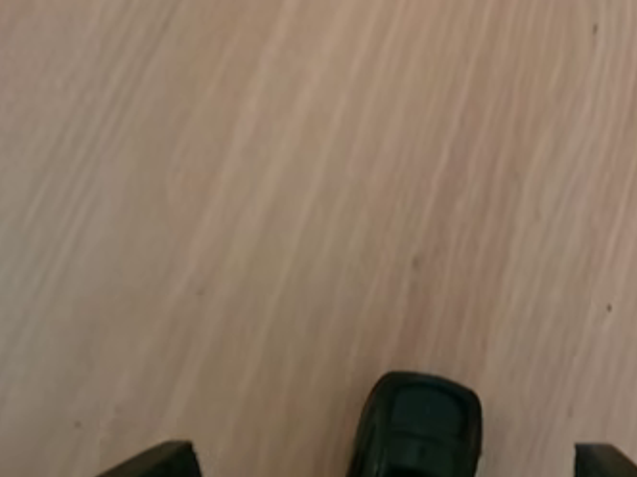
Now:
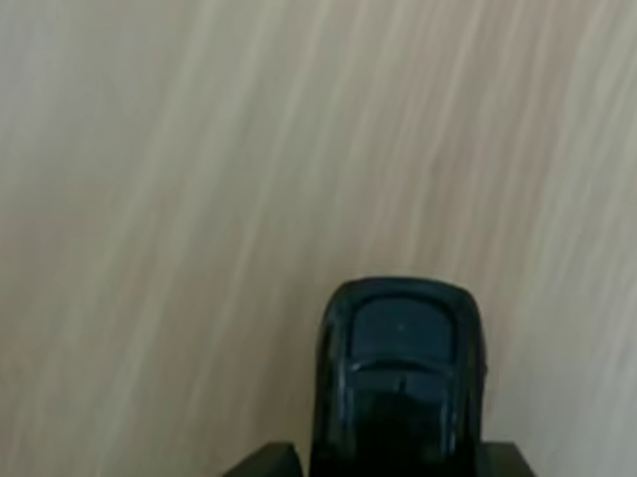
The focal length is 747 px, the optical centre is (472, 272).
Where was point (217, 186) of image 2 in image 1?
[243, 277]
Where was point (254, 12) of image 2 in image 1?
[274, 143]
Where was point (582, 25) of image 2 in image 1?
[530, 151]
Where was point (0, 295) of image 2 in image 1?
[66, 365]
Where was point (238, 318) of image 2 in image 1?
[258, 383]
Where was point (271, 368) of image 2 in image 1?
[284, 423]
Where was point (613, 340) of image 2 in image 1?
[561, 398]
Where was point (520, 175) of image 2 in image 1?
[484, 267]
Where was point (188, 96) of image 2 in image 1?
[221, 207]
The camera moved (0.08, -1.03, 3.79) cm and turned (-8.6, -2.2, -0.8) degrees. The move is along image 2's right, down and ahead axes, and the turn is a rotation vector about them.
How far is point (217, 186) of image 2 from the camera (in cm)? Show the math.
Same point in image 1: (243, 277)
Lens distortion: small
Corrected for the turn = (243, 277) rotated by (8.6, 2.2, 0.8) degrees = (273, 162)
Disparity in x = 273 - 217 = 56 px
Pixels from centre = 273 - 472 = -199 px
Depth = (focal length × move right - pixels from centre × move ahead) / disparity = (747 × 0.08 - (-199) × 3.79) / 56 = (59.76 - (-754.21)) / 56 = 813.97 / 56 = 14.5 cm
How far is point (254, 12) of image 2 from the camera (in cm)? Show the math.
Same point in image 1: (274, 143)
Lens distortion: small
Corrected for the turn = (274, 143) rotated by (8.6, 2.2, 0.8) degrees = (300, 23)
Disparity in x = 300 - 254 = 46 px
Pixels from centre = 300 - 472 = -172 px
Depth = (focal length × move right - pixels from centre × move ahead) / disparity = (747 × 0.08 - (-172) × 3.79) / 46 = (59.76 - (-651.88)) / 46 = 711.64 / 46 = 15.5 cm
